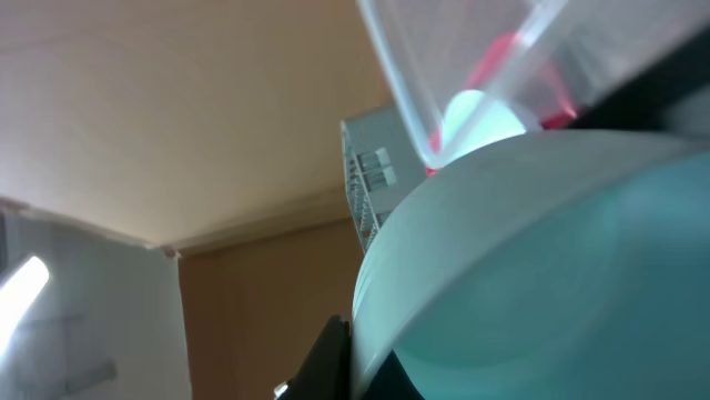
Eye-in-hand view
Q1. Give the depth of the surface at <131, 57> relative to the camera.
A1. about 46.8 centimeters

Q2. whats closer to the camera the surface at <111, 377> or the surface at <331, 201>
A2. the surface at <331, 201>

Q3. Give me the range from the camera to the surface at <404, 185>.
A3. about 52.4 centimeters

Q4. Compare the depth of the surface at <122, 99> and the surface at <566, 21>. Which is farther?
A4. the surface at <122, 99>

